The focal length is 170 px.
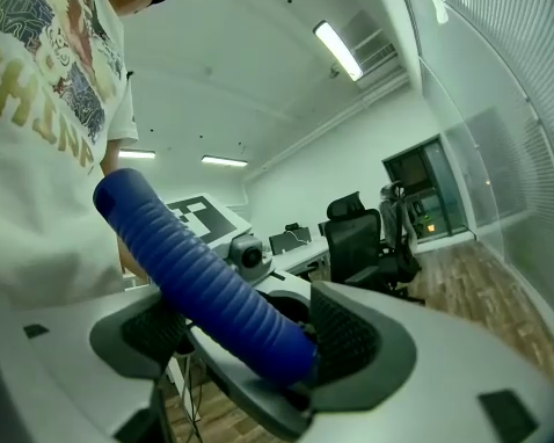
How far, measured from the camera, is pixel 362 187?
3621 millimetres

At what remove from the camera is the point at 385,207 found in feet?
7.550

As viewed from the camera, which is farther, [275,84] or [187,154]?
[187,154]

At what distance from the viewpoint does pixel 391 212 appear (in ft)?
7.219

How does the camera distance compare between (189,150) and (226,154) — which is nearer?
(189,150)

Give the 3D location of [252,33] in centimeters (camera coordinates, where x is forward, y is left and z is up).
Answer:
(163.3, 22.4, 268.3)

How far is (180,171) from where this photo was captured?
4087 millimetres

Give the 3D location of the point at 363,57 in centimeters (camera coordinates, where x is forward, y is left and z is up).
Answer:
(222.5, -171.5, 280.0)

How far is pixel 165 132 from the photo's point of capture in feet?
9.590

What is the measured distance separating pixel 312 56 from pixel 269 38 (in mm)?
906

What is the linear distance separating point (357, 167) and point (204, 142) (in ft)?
11.871

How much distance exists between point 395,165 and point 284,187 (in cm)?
277.6

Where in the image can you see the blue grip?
(206, 284)

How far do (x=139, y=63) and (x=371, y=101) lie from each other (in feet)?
13.804

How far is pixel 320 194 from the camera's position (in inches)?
166.68

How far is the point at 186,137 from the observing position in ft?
10.886

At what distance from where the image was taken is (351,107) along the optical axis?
3.131 metres

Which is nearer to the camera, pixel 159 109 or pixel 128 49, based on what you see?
pixel 128 49
